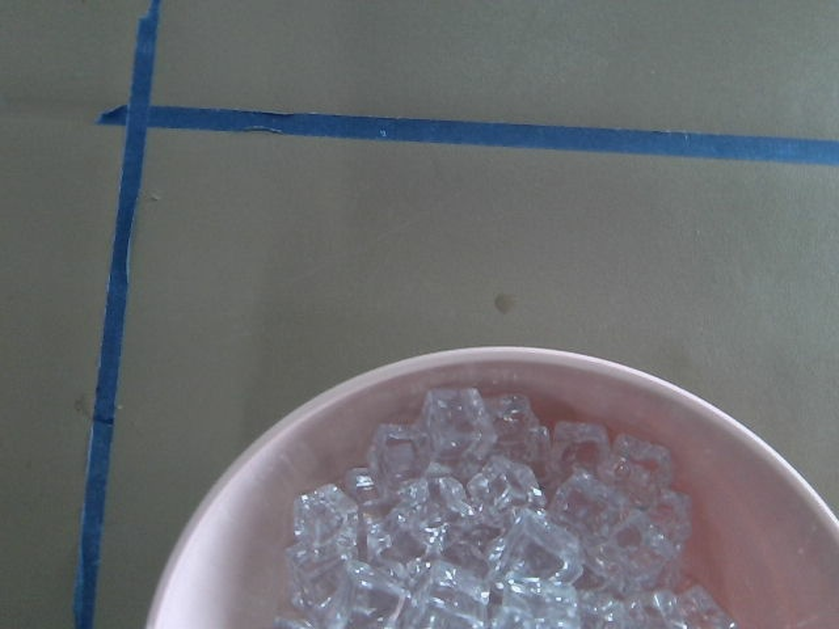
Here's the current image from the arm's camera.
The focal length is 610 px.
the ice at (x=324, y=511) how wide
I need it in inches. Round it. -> Maybe 1 inch.
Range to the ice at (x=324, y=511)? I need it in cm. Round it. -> 22 centimeters or so.
